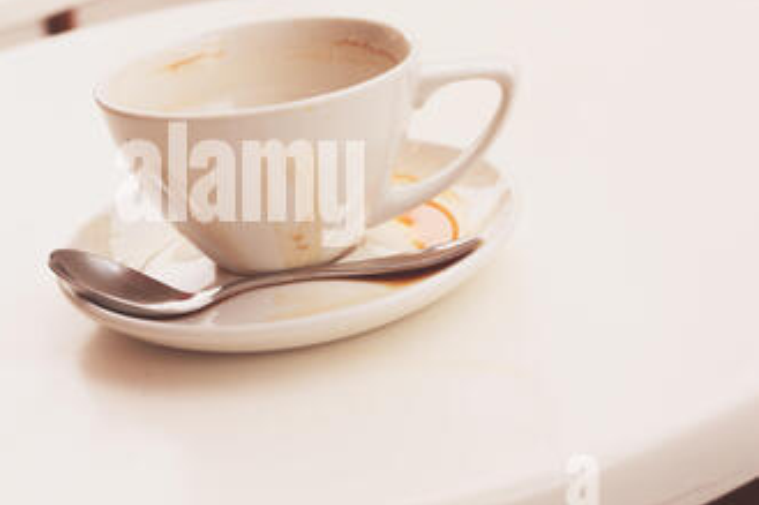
* **the white saucer longest dimension (inches):** 5.2
* **max dimension of the white coffee cup (inches):** 4.7
* **max dimension of the cup rim (inches):** 3.9
